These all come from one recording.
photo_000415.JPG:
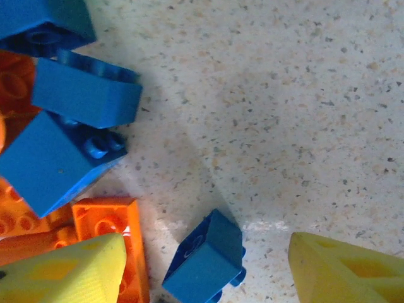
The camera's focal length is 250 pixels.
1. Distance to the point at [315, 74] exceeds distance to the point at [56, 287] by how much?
The point at [315, 74] is farther by 5.1 cm.
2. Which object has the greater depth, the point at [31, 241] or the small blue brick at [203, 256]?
The point at [31, 241], I'd say.
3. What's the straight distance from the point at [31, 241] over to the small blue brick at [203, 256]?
I'd say 9.4 cm.
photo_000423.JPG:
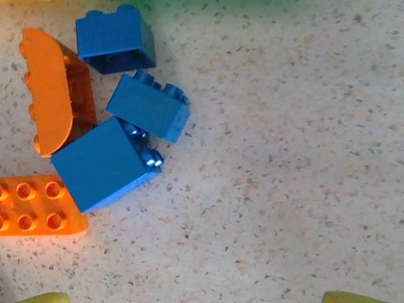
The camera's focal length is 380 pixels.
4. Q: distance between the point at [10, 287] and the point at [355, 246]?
Approximately 19.2 cm.
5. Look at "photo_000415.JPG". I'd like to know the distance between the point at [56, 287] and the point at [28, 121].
8.9 cm or so.
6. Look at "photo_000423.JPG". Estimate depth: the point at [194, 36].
20.5 cm or so.
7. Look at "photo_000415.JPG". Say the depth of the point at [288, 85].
Estimated at 11.1 cm.
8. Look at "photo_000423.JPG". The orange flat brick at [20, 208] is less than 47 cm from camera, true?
yes
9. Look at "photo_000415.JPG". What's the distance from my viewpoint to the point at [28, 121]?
It's about 11.5 cm away.
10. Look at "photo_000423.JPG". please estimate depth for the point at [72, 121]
That's 17.8 cm.
